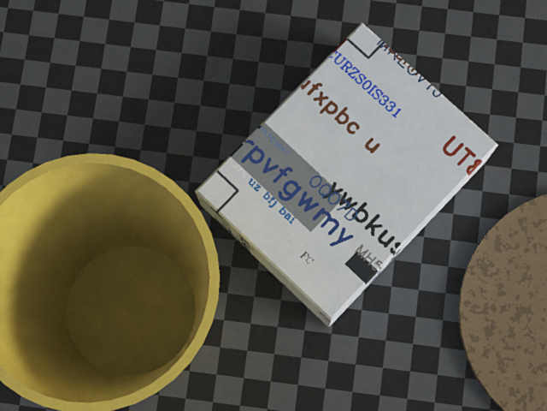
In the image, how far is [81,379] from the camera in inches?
15.19

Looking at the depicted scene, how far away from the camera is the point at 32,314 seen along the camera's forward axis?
0.39m

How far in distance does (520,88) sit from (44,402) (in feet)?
0.73

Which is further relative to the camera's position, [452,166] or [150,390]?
[452,166]

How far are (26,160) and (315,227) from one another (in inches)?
4.70

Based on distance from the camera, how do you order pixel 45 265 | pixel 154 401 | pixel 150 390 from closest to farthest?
pixel 150 390 → pixel 45 265 → pixel 154 401

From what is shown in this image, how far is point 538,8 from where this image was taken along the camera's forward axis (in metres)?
0.45

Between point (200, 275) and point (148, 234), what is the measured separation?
0.134ft

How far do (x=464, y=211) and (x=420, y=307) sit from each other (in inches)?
1.60

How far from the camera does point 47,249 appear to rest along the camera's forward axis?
394mm

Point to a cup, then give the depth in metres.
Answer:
[101, 282], 0.431 metres

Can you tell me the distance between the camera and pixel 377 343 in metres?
0.43

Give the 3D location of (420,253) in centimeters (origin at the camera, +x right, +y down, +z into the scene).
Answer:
(5.6, 1.8, 43.5)

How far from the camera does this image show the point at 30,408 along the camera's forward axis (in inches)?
16.79

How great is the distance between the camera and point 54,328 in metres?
0.41

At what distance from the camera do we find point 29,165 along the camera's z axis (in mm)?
444

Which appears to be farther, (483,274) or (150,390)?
(483,274)

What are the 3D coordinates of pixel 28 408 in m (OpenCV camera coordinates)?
(-0.091, 0.076, 0.427)
